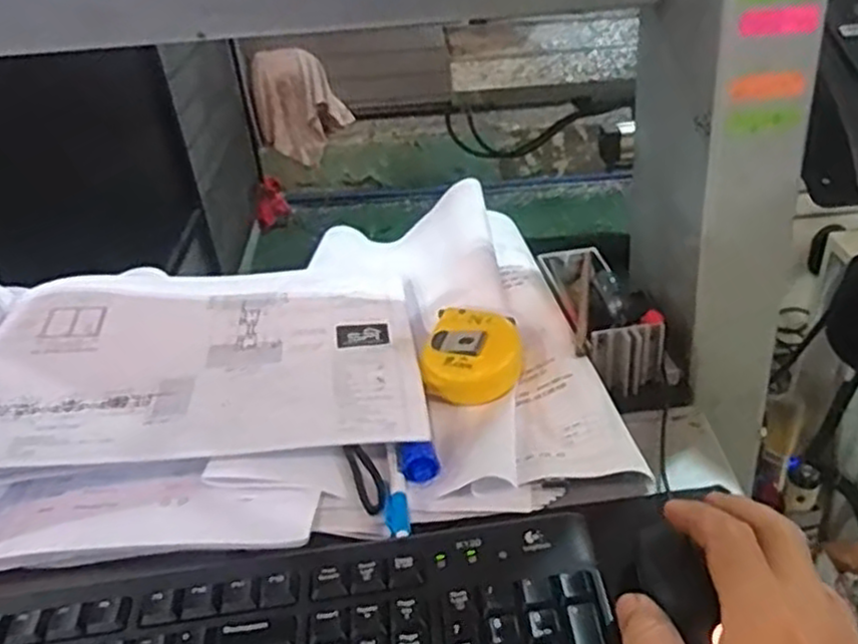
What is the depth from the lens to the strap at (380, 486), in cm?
43.7
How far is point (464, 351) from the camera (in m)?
0.491
